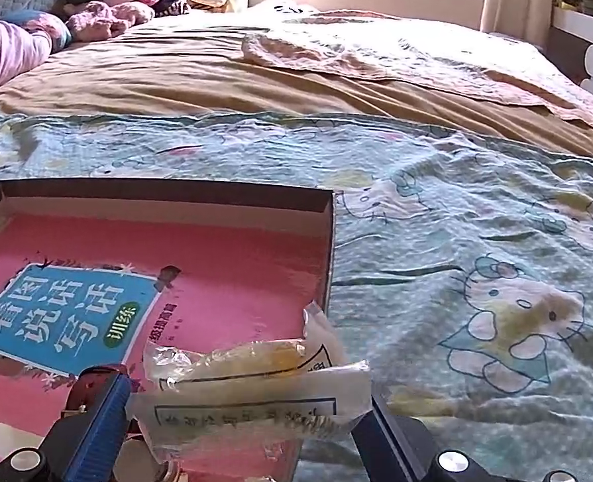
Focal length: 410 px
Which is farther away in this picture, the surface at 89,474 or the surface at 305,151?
surface at 305,151
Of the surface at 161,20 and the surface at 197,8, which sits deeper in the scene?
surface at 197,8
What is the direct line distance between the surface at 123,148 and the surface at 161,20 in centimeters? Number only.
136.9
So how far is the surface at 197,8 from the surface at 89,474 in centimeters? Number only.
239.9
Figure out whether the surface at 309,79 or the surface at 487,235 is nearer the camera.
surface at 487,235
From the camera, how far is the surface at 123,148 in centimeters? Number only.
43.2
